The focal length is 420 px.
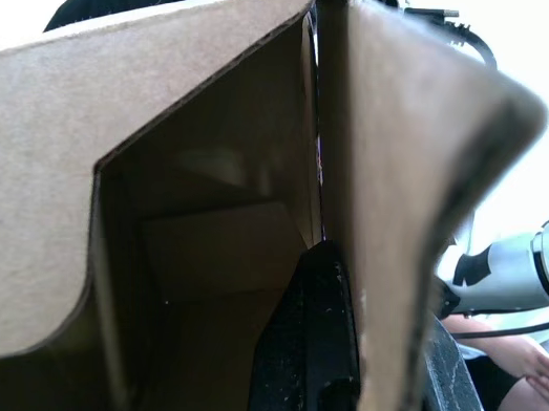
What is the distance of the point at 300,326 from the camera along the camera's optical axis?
67 millimetres

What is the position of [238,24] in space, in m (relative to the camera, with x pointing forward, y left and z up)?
(0.054, 0.004, 0.023)

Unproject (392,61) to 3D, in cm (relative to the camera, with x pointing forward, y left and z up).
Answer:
(5.7, -1.6, 2.0)

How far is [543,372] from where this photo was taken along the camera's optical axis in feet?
2.554

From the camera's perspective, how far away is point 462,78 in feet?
0.144

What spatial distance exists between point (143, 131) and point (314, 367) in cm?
4.1

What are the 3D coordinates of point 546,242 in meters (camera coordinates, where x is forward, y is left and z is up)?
(0.306, -0.212, -0.029)

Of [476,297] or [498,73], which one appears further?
[476,297]

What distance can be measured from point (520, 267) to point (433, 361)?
0.308 metres

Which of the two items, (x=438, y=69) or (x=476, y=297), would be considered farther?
(x=476, y=297)

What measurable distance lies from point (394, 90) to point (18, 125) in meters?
0.049

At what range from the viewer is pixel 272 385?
0.060 m

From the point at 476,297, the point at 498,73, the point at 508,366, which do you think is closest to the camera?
the point at 498,73

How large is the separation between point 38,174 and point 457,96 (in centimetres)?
5.0

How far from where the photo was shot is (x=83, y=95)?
53mm

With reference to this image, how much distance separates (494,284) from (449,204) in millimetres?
339

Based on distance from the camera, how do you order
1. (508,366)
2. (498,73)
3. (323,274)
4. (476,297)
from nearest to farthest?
(498,73)
(323,274)
(476,297)
(508,366)

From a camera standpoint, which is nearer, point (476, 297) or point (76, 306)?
point (76, 306)

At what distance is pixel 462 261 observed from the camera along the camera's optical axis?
0.367 meters

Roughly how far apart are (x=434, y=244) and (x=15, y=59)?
5.7 cm

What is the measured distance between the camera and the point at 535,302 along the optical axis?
0.312 meters

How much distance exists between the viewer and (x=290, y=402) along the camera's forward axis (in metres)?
0.058

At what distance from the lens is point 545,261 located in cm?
30.3
